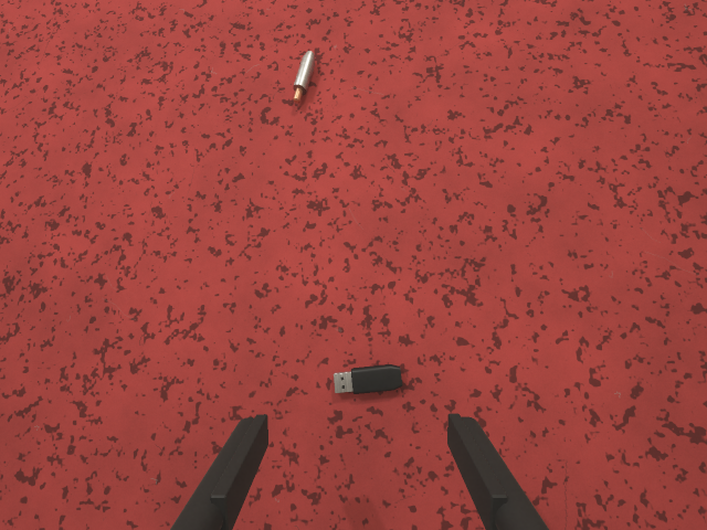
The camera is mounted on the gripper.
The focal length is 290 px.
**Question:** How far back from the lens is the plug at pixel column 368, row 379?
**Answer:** 7.2 inches

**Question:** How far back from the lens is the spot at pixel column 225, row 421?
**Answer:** 7.6 inches

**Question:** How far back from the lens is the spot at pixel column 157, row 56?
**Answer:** 10.2 inches

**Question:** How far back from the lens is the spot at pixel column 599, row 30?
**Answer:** 9.0 inches

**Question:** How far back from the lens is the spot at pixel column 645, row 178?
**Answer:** 8.0 inches

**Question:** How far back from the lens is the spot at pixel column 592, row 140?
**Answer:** 8.3 inches

